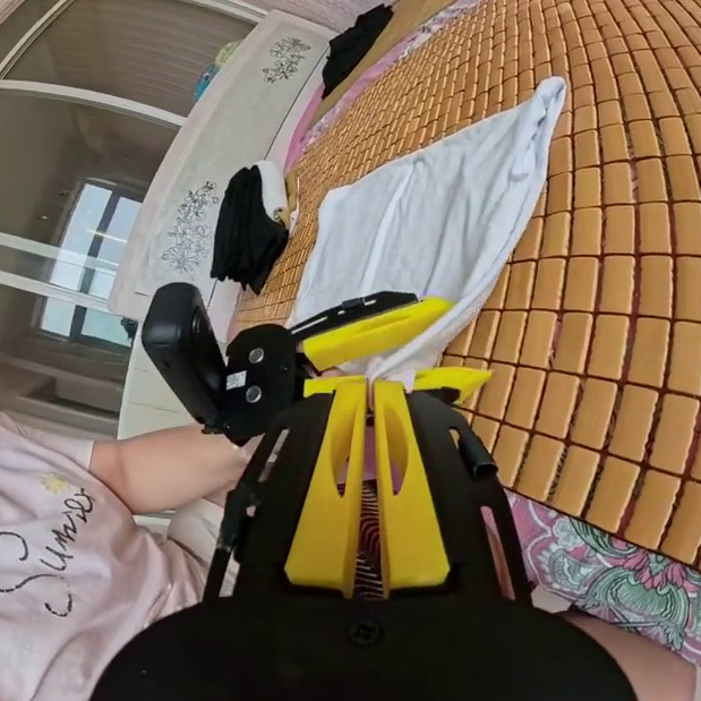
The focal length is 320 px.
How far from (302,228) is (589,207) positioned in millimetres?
734

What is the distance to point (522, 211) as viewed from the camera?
23.3 cm

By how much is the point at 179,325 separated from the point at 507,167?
1.008 feet

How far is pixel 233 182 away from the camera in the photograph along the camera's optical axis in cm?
90.4

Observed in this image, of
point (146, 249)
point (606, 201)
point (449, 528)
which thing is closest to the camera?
point (449, 528)

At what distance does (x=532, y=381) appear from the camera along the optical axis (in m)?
0.206

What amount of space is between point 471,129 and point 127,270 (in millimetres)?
1473

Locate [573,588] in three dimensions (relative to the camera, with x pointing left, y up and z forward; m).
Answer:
(-0.151, -0.158, 0.142)

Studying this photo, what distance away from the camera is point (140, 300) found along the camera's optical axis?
127.6 cm

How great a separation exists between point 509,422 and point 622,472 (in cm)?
9.0

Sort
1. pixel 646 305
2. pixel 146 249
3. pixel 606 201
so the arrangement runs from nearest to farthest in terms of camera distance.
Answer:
pixel 646 305 < pixel 606 201 < pixel 146 249

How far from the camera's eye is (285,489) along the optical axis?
7.3 cm

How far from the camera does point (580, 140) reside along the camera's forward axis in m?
0.204

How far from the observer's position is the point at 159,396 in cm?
149.3

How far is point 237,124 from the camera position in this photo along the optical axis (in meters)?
1.339

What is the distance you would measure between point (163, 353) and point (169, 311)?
0.072ft

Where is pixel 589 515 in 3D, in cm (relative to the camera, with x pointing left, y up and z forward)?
(-14.8, -9.9, 14.4)

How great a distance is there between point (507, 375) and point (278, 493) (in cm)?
20.7

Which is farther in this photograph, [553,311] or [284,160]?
[284,160]

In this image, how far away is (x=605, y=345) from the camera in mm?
166

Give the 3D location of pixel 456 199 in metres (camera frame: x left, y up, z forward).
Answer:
(-0.113, 0.165, 0.314)

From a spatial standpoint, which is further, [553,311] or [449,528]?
[553,311]

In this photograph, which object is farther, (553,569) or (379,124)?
(379,124)
